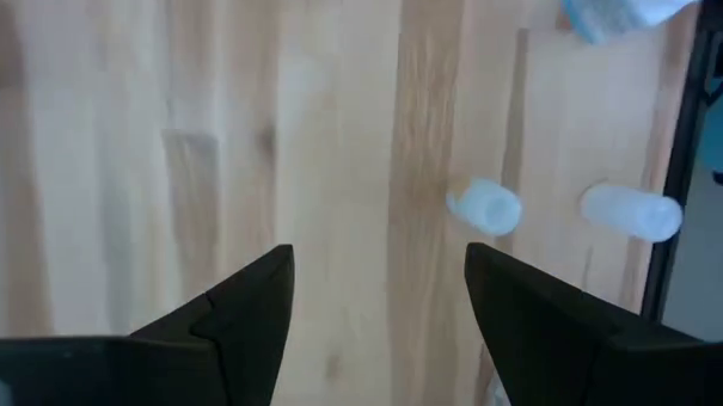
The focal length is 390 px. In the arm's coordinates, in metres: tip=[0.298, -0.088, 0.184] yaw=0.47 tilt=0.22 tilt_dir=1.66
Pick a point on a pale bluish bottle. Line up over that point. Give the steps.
Pale bluish bottle: pixel (616, 5)
Spot straight below the gripper: (337, 185)
Offset right in the picture ≈ 0.175 m
Offset up in the picture ≈ 0.119 m
Picture right, in the arm's axes = (cos(yaw), sin(yaw)) = (cos(0.47), sin(0.47)) = (0.892, 0.453)
Picture up, in the arm's axes = (-sin(yaw), cos(yaw)) = (-0.453, 0.892)
Move = offset right * picture right + offset up * picture up = 0.175 * (0.892, 0.453) + 0.119 * (-0.453, 0.892) = (0.102, 0.185) m
Target = tip + move = (0.298, -0.088) + (0.102, 0.185) = (0.400, 0.097) m
Length of the move = sqrt(0.102^2 + 0.185^2) = 0.211 m
Already lined up (within 0.02 m)? 0.211 >= 0.02, so no
